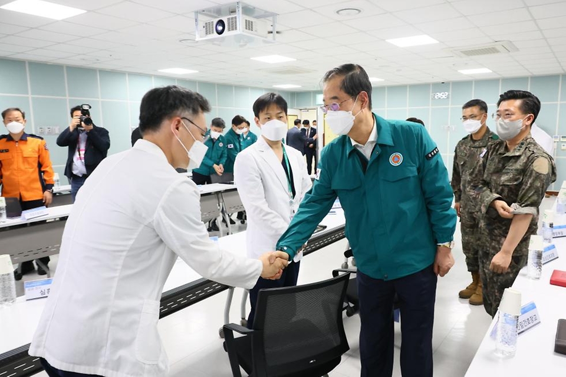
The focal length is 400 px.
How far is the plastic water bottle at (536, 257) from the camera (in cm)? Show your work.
Edge pixels: (537, 235), (533, 279)
Physical span ~ 21.5 cm
Span in the image = sqrt((537 - 533)**2 + (279 - 235)**2) = 44 px
Depth = focal length * physical span / span in the image = 400 * 21.5 / 44 = 195.5 cm
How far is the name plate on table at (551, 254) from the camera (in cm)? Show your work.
Edge pixels: (549, 243), (549, 262)
Physical span ~ 10.1 cm
Span in the image = 262 - 243 = 19 px
Depth = focal length * physical span / span in the image = 400 * 10.1 / 19 = 212.6 cm
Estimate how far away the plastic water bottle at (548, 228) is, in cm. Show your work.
Edge pixels: (549, 210), (546, 242)
Physical span ~ 21.5 cm
Span in the image = sqrt((549 - 546)**2 + (242 - 210)**2) = 32 px
Depth = focal length * physical span / span in the image = 400 * 21.5 / 32 = 268.8 cm
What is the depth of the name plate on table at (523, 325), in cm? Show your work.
Edge pixels: (491, 337), (537, 310)
Physical span ~ 19.8 cm
Span in the image = sqrt((537 - 491)**2 + (337 - 310)**2) = 53 px
Depth = focal length * physical span / span in the image = 400 * 19.8 / 53 = 149.4 cm
